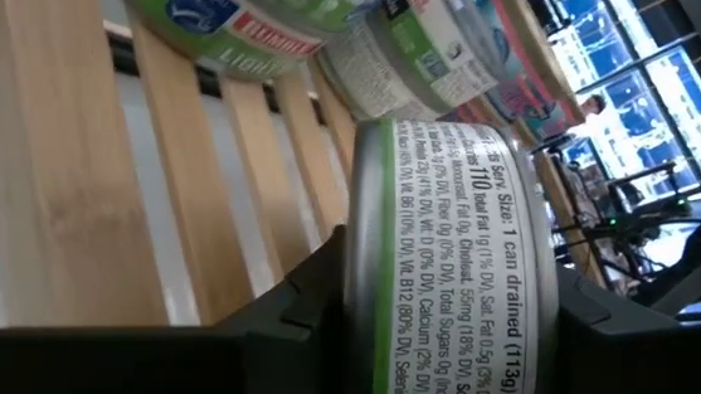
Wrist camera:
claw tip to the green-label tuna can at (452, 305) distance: 0.047 metres
